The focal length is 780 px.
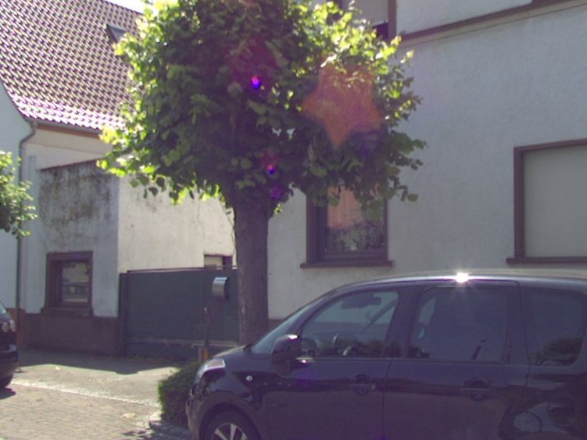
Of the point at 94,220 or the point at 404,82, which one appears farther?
the point at 94,220

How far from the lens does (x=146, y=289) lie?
15.3 meters

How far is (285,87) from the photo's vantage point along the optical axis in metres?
8.22

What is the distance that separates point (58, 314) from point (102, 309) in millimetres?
1486

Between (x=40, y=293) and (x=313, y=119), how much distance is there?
11.4m

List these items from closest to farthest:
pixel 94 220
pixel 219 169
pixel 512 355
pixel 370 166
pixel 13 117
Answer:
pixel 512 355 < pixel 370 166 < pixel 219 169 < pixel 94 220 < pixel 13 117

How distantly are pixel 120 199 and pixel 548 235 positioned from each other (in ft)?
29.1

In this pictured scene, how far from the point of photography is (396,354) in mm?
4859

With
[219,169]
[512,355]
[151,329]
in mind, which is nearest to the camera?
[512,355]

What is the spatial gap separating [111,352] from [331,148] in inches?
359

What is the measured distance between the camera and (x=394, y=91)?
25.4ft

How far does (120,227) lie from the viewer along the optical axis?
1593cm

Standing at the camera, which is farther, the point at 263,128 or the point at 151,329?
the point at 151,329

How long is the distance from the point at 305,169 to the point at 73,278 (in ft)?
31.8

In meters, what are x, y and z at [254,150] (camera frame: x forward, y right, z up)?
(8.50, -0.43, 0.73)

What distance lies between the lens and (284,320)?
571 cm

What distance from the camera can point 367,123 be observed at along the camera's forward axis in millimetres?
8064

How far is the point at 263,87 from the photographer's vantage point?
8525 mm

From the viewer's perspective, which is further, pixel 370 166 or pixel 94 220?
pixel 94 220

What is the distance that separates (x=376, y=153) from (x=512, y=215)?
2.80 metres

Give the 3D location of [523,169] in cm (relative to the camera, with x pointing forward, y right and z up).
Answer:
(1020, 297, 62)

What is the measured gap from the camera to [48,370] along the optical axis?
1382cm

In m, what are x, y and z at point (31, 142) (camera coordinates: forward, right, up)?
(18.31, -6.16, 1.77)
